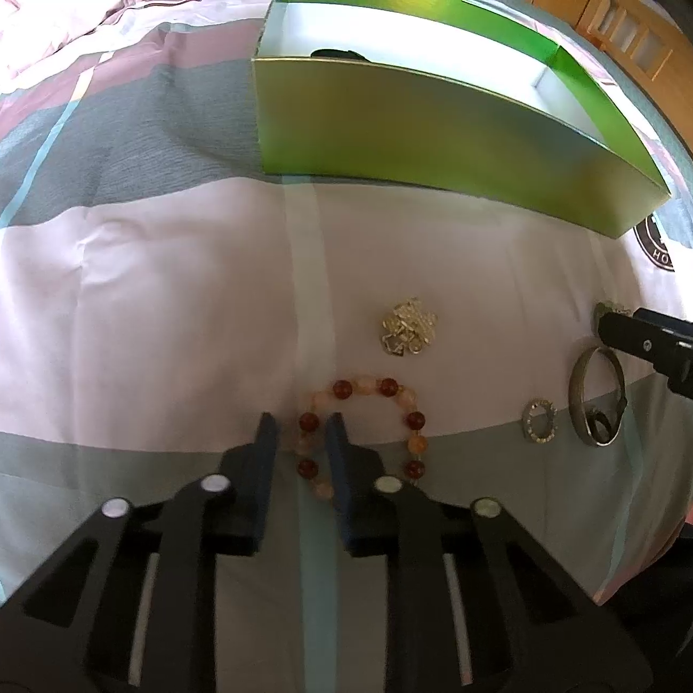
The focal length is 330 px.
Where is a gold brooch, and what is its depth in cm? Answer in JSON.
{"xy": [409, 328], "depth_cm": 12.5}
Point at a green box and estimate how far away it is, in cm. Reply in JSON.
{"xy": [433, 134], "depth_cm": 11.8}
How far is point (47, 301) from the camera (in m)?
0.135
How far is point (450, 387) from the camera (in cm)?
13.0
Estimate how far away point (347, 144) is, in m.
0.131
